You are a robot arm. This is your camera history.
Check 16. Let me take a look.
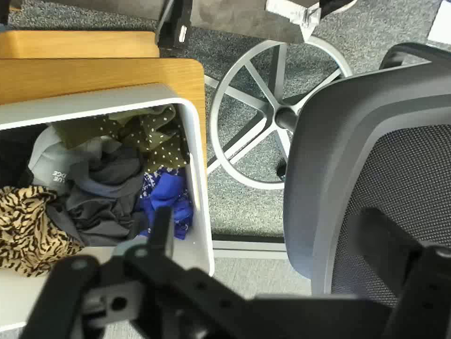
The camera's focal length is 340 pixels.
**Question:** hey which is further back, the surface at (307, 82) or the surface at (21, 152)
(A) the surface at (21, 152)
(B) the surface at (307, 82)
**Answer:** (B)

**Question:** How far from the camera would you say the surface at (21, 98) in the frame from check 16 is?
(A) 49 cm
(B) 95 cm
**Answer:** (A)

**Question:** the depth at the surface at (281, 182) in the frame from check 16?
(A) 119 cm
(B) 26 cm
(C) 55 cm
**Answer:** (A)

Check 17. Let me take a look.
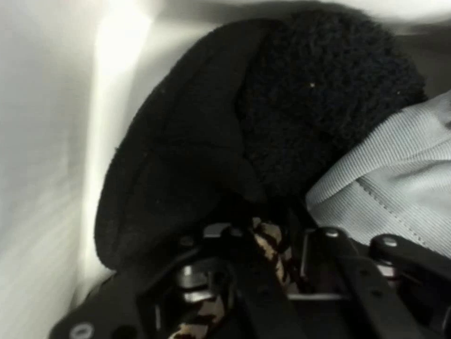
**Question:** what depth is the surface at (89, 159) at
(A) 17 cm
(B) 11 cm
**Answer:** (A)

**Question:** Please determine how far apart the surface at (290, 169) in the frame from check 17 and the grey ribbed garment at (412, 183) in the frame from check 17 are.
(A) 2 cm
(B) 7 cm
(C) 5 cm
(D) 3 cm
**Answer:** (C)

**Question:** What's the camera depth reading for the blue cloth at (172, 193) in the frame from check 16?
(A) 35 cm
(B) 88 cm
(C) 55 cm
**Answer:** (C)

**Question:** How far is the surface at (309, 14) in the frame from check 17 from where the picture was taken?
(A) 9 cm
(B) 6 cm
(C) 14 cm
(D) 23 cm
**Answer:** (C)

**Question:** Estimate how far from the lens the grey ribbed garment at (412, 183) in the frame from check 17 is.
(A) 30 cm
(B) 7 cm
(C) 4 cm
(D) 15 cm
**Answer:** (D)

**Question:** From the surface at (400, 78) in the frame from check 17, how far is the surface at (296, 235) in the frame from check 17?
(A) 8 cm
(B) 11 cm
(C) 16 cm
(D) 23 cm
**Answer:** (A)

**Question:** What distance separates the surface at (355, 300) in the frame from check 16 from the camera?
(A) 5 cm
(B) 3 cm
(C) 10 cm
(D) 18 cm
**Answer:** (C)

